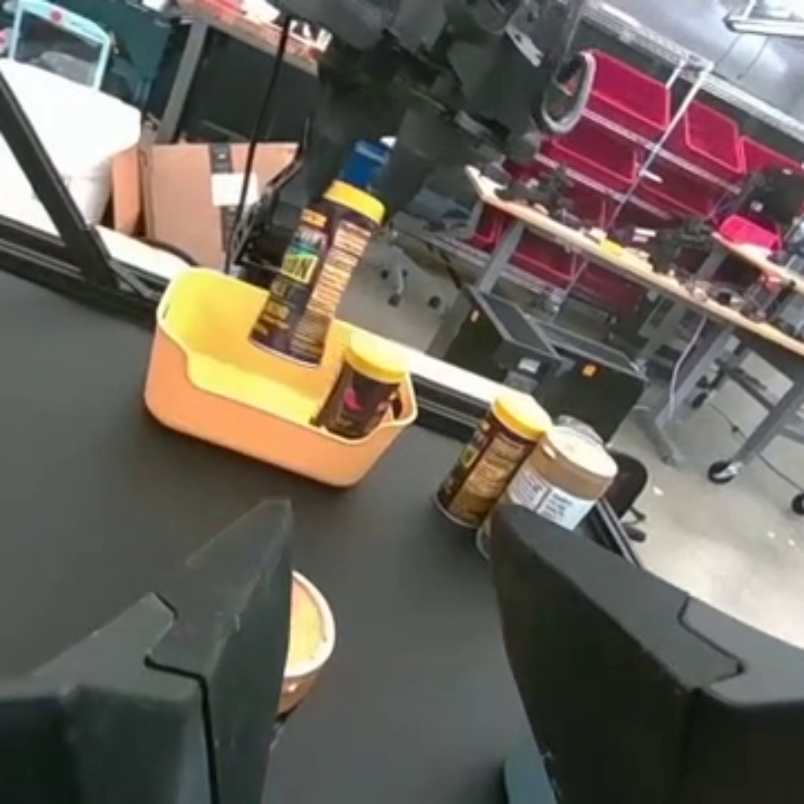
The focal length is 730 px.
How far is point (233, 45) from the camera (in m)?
2.363
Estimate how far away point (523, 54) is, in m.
0.360
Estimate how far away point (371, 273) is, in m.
3.968
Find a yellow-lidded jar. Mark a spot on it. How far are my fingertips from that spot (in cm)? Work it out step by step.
Where the fingertips would meet: at (389, 528), depth ≈ 10.9 cm
Yellow-lidded jar: at (512, 427), depth ≈ 55.5 cm
Ahead = object depth - fingertip depth = 55.5 - 10.9 = 44.6 cm
Right of the fingertips ≈ 13.8 cm
Down from the fingertips ≈ -0.2 cm
Distance = sqrt(ahead^2 + right^2 + down^2) = sqrt(44.6^2 + 13.8^2 + (-0.2)^2) = 46.7 cm
